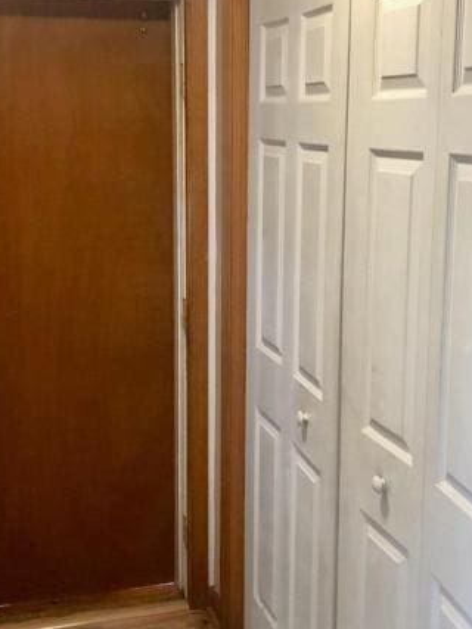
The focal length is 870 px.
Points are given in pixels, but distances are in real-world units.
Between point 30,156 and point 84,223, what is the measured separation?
0.25 m

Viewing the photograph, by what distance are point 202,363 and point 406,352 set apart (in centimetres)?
116

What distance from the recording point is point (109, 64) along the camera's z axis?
8.37 feet

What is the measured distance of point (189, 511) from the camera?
2.80 meters

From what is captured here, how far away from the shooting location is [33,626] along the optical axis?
2766 millimetres

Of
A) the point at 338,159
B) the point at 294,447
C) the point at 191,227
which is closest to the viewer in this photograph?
the point at 338,159

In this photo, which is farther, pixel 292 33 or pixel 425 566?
pixel 292 33

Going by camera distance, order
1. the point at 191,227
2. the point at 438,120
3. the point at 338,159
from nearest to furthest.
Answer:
the point at 438,120
the point at 338,159
the point at 191,227

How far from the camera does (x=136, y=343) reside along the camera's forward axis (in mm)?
2761

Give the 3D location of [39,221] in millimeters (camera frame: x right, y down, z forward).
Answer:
(-586, -277, 2586)

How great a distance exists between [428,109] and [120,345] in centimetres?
152

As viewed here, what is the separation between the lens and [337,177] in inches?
72.1

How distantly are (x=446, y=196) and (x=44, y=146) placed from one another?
1.47m

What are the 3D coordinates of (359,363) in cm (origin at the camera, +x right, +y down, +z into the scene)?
(25, 10, 179)

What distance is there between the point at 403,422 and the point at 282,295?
642mm

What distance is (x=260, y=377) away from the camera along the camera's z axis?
2393mm

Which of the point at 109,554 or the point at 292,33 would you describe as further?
the point at 109,554

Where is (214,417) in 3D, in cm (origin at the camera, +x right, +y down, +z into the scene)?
(-7, 32, 271)

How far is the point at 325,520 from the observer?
2.01 meters

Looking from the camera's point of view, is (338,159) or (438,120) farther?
(338,159)

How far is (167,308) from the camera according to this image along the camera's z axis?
276 cm

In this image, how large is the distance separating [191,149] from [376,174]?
98 cm

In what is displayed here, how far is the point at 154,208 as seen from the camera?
2.67 m
